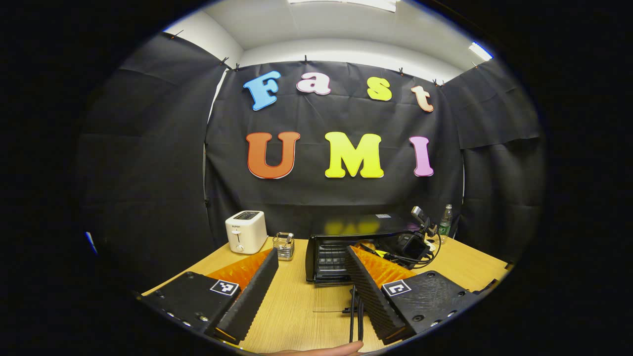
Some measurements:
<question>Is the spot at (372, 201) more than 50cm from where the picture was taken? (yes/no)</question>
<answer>yes</answer>
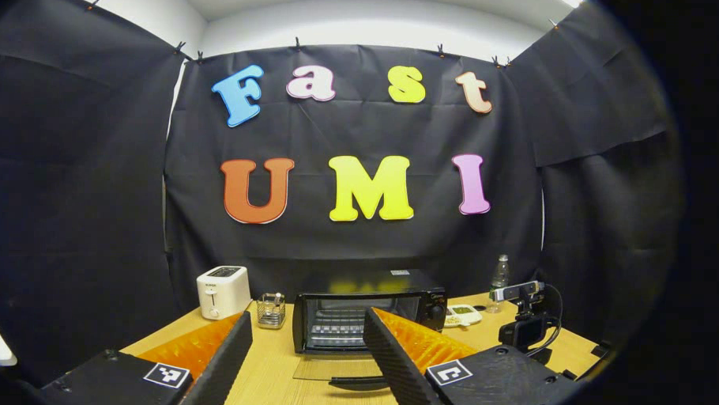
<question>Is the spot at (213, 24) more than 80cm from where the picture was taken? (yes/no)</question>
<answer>yes</answer>
